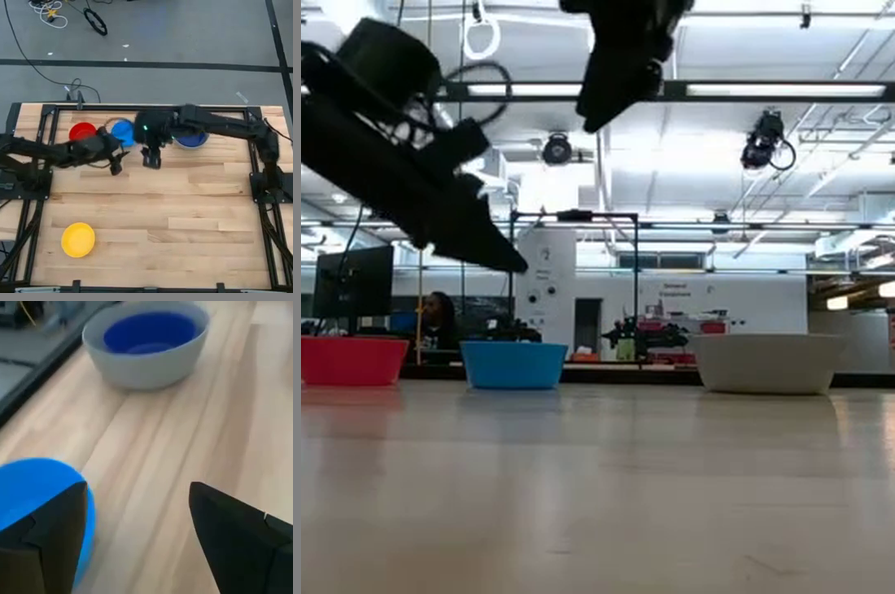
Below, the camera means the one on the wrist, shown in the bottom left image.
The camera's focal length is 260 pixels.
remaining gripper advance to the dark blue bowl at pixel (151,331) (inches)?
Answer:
12.2
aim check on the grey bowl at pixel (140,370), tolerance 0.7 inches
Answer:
nope
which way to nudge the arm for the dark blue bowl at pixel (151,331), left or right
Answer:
right
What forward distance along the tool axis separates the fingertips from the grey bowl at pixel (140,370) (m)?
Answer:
0.220
